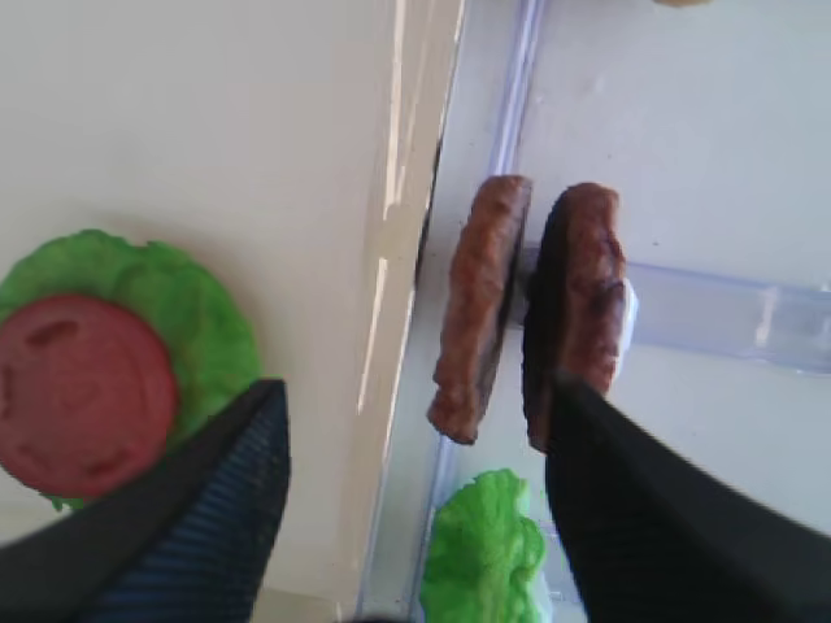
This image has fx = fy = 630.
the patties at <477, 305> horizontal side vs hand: Right
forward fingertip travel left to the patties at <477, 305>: 0.058 m
